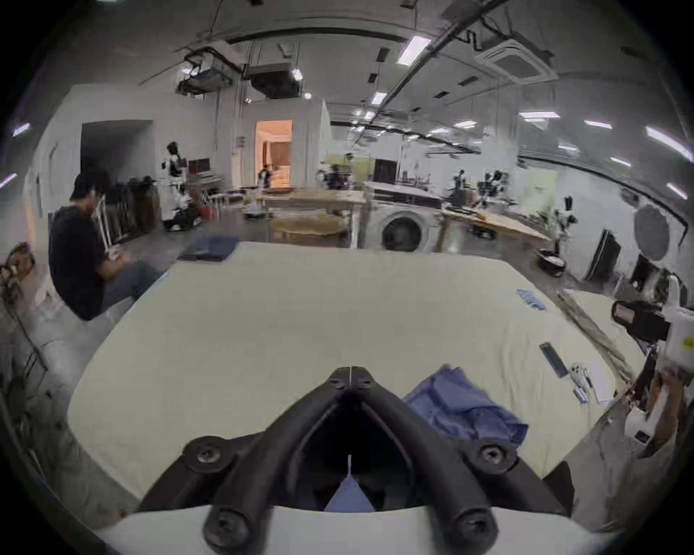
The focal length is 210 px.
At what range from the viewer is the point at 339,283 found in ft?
2.60

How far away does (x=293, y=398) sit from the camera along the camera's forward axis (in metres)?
0.38

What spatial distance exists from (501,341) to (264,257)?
1.03 m

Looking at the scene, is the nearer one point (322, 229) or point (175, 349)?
point (175, 349)

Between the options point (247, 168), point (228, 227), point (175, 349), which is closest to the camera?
point (175, 349)

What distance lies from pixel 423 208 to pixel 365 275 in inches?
39.13

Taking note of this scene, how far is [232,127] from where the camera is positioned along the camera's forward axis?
4.08 meters

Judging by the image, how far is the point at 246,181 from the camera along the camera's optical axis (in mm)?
5408

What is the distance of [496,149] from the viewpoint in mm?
4495

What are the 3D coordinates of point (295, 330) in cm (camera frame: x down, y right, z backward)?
(14.6, -14.5, -55.4)

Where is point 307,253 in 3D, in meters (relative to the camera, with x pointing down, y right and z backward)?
(-0.124, -0.200, -1.005)

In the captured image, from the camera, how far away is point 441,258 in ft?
3.65

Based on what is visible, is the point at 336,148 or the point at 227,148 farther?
the point at 336,148

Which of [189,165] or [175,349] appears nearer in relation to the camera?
[175,349]

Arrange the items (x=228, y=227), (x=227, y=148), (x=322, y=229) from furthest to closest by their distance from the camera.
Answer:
(x=227, y=148) > (x=228, y=227) > (x=322, y=229)

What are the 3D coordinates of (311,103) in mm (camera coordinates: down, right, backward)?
(-5076, -1041, -4515)

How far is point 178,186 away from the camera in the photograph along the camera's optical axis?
8.091 feet

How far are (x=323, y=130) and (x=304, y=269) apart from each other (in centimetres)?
645.2

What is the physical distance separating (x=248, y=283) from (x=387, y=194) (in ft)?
3.90

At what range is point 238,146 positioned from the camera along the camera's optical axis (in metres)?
4.64

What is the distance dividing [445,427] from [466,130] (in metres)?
9.07

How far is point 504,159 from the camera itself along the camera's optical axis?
460.0 centimetres

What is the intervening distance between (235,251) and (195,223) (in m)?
2.95
